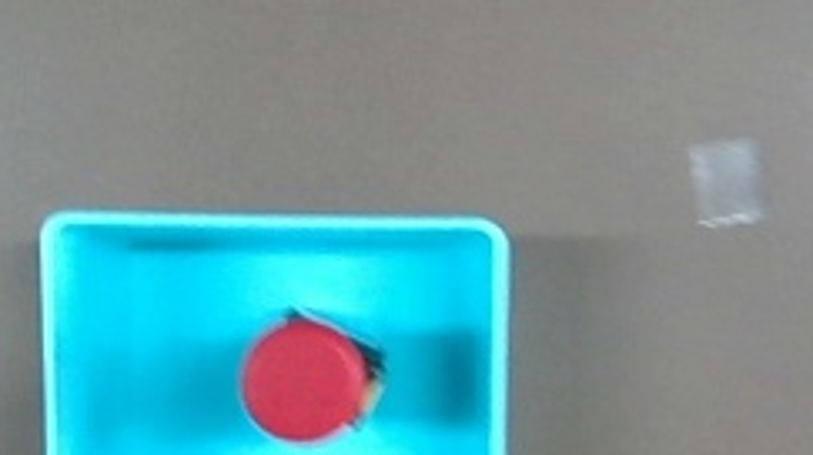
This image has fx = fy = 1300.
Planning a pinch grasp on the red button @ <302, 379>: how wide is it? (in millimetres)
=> About 39 mm
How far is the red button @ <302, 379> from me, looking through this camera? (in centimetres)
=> About 39.7 cm
